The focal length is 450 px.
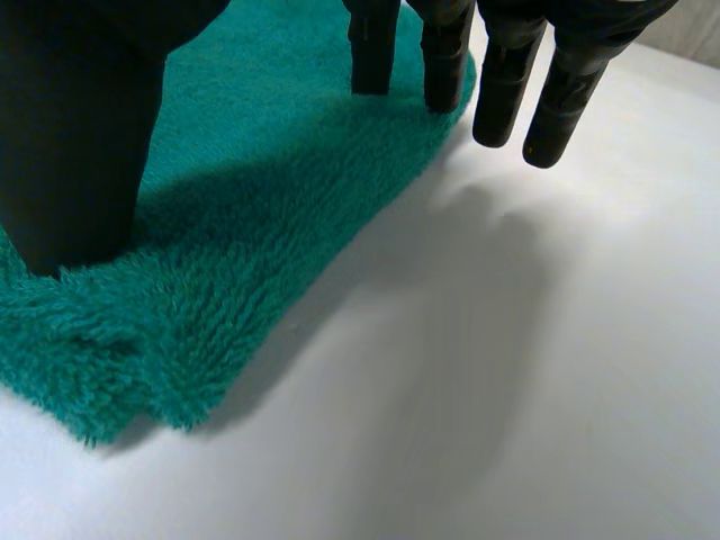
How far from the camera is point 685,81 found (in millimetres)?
409

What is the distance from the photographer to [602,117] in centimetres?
33.1

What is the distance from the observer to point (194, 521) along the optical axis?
14.8 cm

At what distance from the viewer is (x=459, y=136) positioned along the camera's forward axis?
0.969 feet

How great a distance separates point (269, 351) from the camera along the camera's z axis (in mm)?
190

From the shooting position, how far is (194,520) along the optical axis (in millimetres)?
148

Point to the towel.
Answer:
[249,191]

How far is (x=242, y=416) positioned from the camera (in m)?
0.17

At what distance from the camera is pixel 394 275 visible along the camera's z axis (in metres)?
0.22
